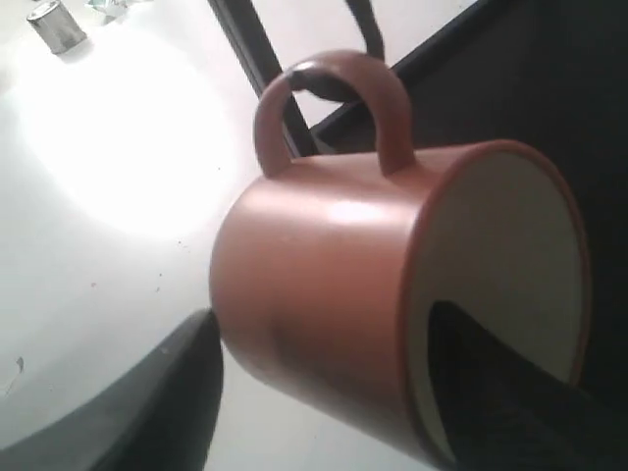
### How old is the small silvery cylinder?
The photo can't show how old the silvery cylinder is.

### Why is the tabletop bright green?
The tabletop isn't green; it is white or pale grey.

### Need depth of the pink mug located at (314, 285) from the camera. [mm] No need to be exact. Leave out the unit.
114

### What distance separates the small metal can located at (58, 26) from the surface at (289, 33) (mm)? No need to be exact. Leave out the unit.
494

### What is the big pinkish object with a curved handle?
It is a mug.

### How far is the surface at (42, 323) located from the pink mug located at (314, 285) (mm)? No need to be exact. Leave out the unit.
479

